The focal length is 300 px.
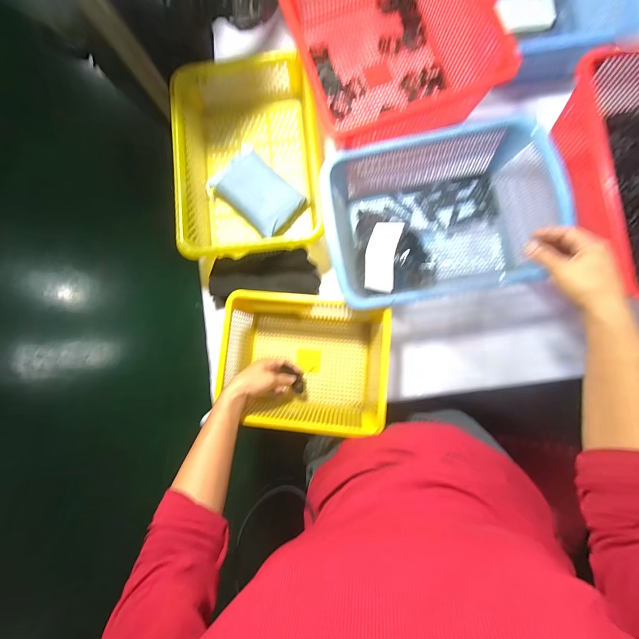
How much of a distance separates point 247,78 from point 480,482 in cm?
76.8

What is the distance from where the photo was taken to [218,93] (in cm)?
60.0

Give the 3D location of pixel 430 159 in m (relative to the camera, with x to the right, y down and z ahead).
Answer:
(0.194, -0.279, 0.521)

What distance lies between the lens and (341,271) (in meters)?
0.46

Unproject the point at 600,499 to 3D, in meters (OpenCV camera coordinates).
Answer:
(0.266, 0.170, 0.283)

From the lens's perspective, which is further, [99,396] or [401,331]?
[99,396]

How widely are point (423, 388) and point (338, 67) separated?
26.37 inches

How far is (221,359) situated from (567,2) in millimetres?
946

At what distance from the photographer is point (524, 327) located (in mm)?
516

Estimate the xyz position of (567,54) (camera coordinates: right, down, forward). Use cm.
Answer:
(45.8, -48.9, 55.1)

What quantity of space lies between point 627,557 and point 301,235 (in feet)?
1.86

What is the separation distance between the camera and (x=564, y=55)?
55.4cm

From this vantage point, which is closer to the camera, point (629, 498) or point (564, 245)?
point (629, 498)

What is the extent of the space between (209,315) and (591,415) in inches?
22.59

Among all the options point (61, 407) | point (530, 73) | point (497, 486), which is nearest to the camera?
point (497, 486)

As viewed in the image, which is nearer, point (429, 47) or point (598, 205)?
point (598, 205)

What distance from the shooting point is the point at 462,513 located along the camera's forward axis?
0.939ft

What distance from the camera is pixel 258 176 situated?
0.56m

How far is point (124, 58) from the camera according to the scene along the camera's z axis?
474 mm

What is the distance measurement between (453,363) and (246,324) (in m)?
0.39

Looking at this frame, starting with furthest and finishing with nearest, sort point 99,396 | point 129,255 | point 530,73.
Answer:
point 129,255 → point 99,396 → point 530,73

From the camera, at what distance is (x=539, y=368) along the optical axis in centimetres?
50.9

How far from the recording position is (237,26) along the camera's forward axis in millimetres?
655
